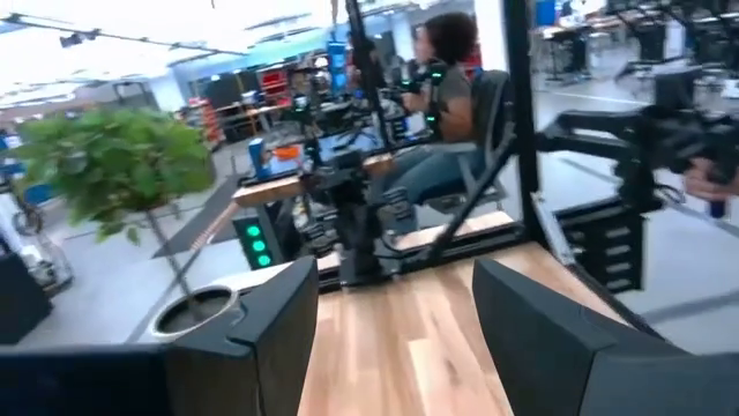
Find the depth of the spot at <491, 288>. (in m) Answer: 0.09m
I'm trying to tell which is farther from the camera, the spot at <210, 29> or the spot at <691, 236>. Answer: the spot at <210, 29>
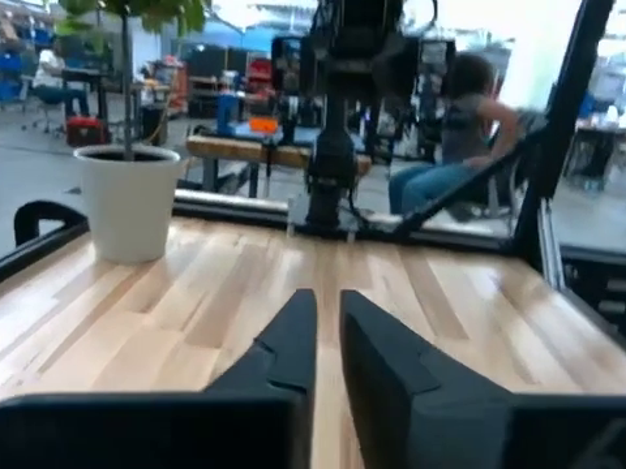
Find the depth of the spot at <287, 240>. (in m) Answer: 0.74m
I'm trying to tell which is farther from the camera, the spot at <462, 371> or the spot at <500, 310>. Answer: the spot at <500, 310>
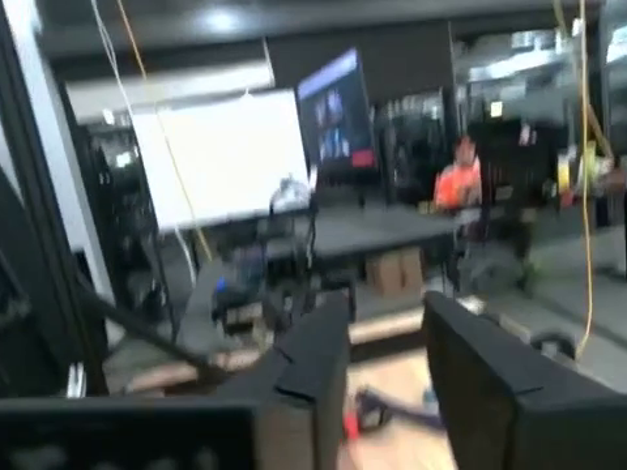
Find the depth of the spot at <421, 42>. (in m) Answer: 3.35m
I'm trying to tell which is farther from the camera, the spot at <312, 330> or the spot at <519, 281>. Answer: the spot at <519, 281>
